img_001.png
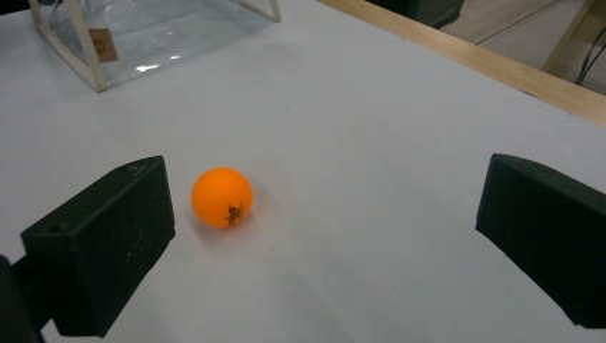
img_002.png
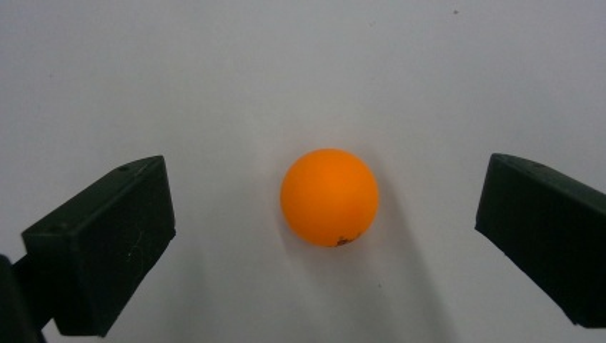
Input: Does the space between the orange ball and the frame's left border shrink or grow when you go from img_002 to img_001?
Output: Shrink.
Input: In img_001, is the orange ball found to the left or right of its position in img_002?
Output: Left.
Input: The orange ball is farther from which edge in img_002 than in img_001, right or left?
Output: Left.
